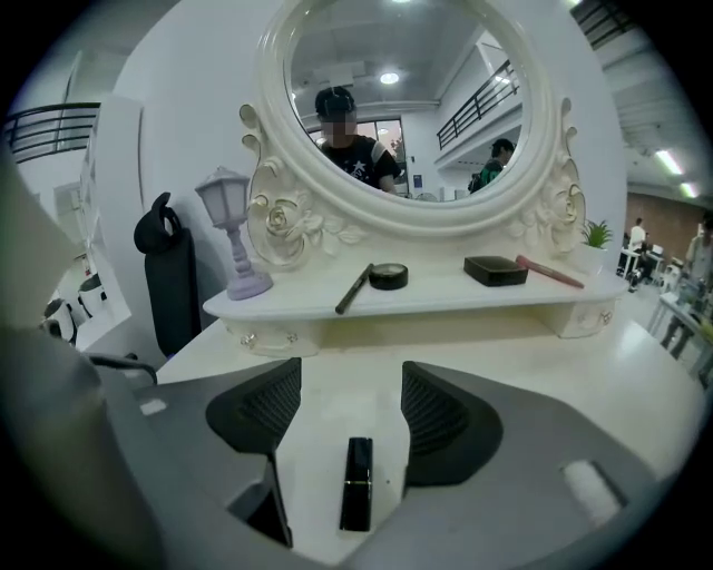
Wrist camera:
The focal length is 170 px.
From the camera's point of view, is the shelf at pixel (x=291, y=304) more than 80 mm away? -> Yes.
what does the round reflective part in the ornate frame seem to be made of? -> it looks like it's made of glass.
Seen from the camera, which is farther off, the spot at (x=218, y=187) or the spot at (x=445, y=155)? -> spot at (x=445, y=155)
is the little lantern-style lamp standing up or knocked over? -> it's standing upright.
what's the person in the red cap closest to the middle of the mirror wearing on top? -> their cap is actually black, not red, and they're wearing a black t-shirt with a white design.
